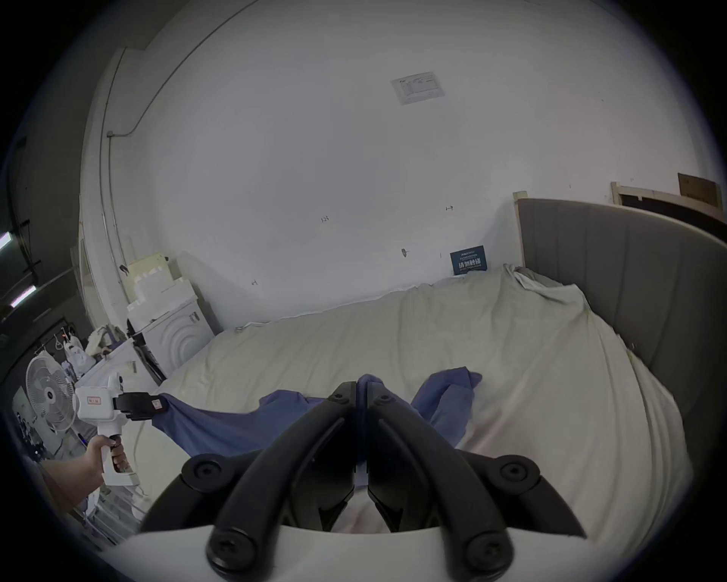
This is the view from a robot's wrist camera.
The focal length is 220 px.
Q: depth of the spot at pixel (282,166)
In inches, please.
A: About 38.8 inches
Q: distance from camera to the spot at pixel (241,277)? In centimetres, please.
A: About 132.4 centimetres
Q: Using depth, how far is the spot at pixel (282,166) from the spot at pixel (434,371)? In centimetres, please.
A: About 117.8 centimetres
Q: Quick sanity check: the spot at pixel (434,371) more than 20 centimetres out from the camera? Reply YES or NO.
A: YES
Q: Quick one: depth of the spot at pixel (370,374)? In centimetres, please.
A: About 55.3 centimetres
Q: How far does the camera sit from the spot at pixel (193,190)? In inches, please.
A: About 44.7 inches
